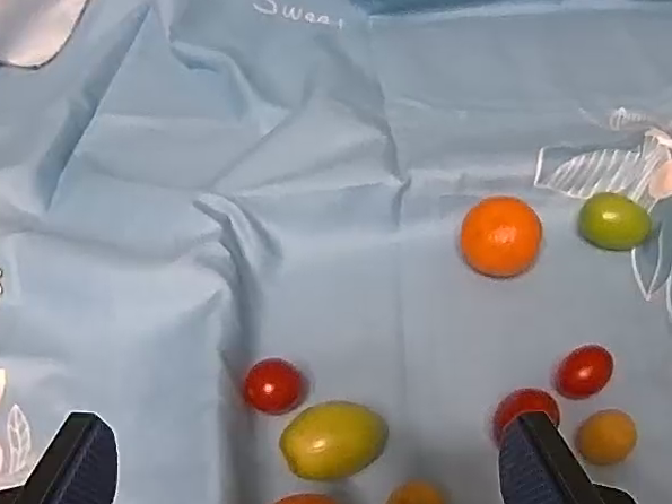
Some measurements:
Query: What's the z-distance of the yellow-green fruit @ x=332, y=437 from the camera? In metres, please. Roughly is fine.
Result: approximately 0.30 metres
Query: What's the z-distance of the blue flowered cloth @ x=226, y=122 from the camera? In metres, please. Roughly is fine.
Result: approximately 0.51 metres
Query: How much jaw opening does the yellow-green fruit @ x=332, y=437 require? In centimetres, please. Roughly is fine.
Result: approximately 5 centimetres
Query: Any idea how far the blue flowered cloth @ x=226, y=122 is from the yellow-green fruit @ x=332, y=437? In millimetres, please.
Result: approximately 286 millimetres
